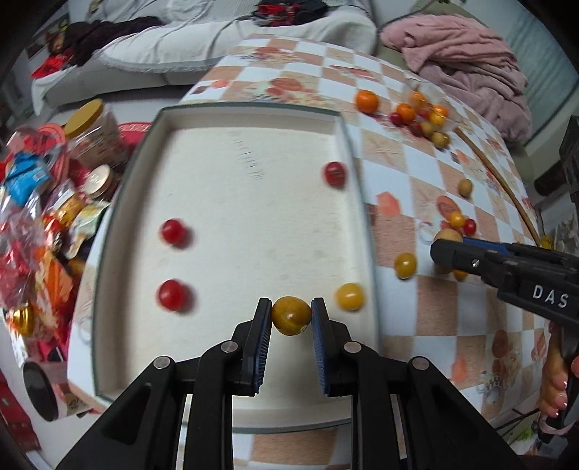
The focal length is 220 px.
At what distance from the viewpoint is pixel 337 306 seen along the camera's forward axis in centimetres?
17.4

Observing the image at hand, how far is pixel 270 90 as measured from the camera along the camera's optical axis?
272 millimetres

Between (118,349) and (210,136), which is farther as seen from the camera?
(210,136)

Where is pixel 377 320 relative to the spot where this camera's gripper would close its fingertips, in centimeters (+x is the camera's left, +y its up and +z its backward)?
(-6.6, -2.1, -2.5)

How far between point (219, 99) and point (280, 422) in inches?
14.29

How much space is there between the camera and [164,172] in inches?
7.66

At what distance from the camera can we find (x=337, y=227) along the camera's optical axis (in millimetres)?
199

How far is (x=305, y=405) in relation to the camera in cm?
14.1

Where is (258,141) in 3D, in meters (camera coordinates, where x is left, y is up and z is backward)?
(0.037, 0.117, -0.224)

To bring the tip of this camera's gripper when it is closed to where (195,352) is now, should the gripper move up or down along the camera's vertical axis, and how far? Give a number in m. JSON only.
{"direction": "down", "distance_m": 0.046}

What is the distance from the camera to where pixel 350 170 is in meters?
0.202

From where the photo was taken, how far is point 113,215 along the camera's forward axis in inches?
5.49

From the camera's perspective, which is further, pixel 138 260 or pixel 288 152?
pixel 288 152

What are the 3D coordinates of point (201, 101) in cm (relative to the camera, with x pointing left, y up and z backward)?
(12.8, 20.6, -24.7)

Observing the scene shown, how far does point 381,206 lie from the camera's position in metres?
0.221

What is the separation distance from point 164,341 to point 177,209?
0.115 m

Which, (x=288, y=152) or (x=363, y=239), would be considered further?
(x=288, y=152)

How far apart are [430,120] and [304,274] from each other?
1.141ft

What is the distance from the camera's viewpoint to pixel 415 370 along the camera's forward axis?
61 mm

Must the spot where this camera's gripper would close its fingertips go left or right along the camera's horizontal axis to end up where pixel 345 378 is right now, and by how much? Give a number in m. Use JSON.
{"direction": "right", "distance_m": 0.019}

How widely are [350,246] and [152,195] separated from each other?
19.5 cm

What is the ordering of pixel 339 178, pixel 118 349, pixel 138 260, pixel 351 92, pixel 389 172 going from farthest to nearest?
pixel 351 92
pixel 389 172
pixel 339 178
pixel 138 260
pixel 118 349

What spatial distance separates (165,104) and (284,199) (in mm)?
1343

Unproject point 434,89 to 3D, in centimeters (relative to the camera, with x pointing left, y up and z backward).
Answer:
(-28.6, 31.7, -29.5)

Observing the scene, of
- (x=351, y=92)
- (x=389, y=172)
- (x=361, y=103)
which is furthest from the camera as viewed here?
(x=351, y=92)

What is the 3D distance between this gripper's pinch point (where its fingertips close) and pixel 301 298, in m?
0.042

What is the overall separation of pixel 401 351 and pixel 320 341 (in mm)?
136
